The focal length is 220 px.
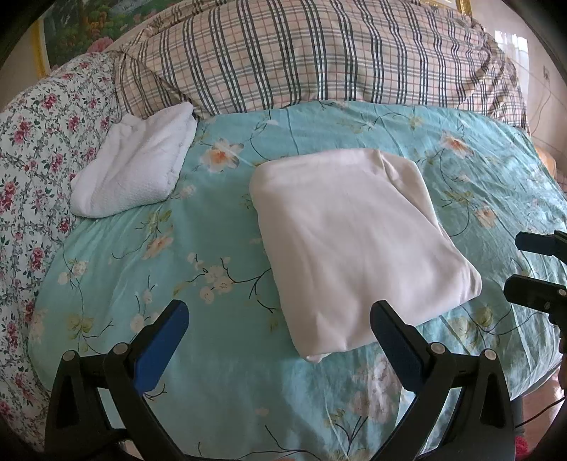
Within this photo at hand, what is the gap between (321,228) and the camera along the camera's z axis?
23.9 centimetres

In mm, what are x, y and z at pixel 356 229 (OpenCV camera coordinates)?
(87, -10, 238)

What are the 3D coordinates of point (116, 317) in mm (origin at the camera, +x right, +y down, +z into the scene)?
(-248, 120, 252)

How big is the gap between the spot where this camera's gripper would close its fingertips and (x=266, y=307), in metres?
0.128

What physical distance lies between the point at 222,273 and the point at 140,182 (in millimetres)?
289

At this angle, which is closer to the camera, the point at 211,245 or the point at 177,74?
the point at 211,245

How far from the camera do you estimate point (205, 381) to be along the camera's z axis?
19.7cm

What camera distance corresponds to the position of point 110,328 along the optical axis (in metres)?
0.239

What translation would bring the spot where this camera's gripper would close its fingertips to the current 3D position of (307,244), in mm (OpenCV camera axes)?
(29, -28, 93)

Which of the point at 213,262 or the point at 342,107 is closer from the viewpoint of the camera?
the point at 213,262

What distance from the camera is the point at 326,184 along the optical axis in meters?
0.288

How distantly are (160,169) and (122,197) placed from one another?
0.110 meters

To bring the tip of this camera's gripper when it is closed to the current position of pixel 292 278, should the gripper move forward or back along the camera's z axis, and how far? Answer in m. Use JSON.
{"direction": "forward", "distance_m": 0.082}

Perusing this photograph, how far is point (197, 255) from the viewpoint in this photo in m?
0.314

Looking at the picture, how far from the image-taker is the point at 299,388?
0.182 meters

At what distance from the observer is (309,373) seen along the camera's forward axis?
191 mm

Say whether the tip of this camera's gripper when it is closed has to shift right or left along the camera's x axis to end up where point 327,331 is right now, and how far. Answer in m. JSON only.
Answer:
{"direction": "right", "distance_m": 0.042}

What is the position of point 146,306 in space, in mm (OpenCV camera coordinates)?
(-191, 98, 265)

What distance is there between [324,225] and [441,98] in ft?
2.170

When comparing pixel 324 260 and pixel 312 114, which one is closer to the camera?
pixel 324 260

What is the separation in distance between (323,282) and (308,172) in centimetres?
17.0

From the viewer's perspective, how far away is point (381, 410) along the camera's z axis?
15.0cm

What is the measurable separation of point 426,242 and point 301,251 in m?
0.162

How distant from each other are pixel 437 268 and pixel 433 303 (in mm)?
45

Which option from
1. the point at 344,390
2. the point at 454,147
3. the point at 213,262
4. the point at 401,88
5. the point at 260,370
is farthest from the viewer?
the point at 401,88

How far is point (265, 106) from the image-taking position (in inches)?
21.52

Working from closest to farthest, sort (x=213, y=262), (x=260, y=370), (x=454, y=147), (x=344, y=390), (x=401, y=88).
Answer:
(x=344, y=390), (x=260, y=370), (x=213, y=262), (x=454, y=147), (x=401, y=88)
